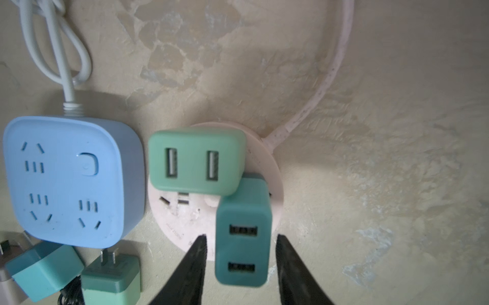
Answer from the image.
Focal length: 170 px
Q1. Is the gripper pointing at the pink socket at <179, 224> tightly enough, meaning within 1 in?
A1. No.

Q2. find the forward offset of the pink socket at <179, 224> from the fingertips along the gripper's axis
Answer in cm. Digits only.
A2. 3.1

